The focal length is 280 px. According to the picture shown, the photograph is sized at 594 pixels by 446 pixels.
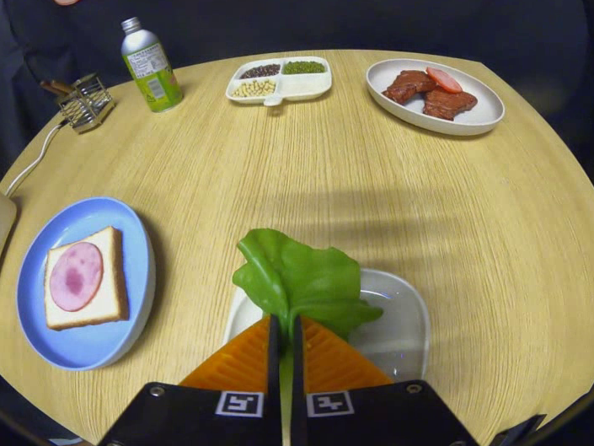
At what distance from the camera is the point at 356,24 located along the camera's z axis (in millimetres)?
444

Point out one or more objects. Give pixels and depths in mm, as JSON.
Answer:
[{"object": "leafy greens", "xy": [302, 282], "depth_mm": 156}, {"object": "white tray", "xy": [403, 315], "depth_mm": 178}, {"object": "desk", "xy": [331, 172], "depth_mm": 269}]

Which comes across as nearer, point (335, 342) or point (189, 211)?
point (335, 342)

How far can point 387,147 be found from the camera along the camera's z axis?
0.925ft

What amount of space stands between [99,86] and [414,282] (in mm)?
647

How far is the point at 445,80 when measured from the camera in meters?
0.294

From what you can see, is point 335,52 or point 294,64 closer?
point 294,64

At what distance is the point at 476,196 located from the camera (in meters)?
0.234

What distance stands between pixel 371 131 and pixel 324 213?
0.143 metres

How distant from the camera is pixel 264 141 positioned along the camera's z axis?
309 millimetres

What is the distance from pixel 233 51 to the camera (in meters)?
0.539

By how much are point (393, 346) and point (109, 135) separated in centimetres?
52.0

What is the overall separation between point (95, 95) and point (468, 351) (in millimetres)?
707

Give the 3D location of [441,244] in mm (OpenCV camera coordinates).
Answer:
(123, 22, 212)

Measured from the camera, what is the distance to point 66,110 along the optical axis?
0.348 m

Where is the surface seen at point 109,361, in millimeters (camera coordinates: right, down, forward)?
(-143, 127, 151)

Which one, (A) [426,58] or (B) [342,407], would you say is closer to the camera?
(B) [342,407]

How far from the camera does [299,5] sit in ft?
1.348
